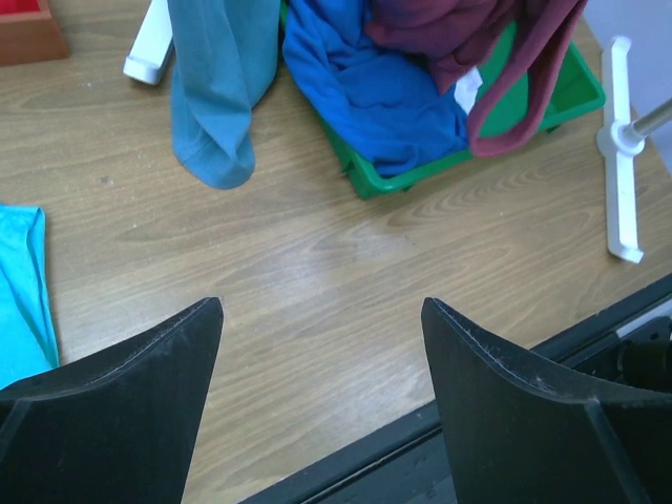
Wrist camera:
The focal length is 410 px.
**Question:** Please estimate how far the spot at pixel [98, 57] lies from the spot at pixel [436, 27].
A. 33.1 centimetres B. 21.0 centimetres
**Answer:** A.

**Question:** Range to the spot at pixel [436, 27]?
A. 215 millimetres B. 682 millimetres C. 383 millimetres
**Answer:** C.

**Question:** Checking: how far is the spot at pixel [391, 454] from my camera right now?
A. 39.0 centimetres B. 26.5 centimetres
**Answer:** A.

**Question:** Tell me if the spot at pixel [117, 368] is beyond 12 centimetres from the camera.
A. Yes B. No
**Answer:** B.

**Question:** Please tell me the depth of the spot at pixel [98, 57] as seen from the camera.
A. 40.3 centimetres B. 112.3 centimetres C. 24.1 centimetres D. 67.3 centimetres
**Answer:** A.

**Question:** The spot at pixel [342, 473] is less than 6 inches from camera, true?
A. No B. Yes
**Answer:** A.

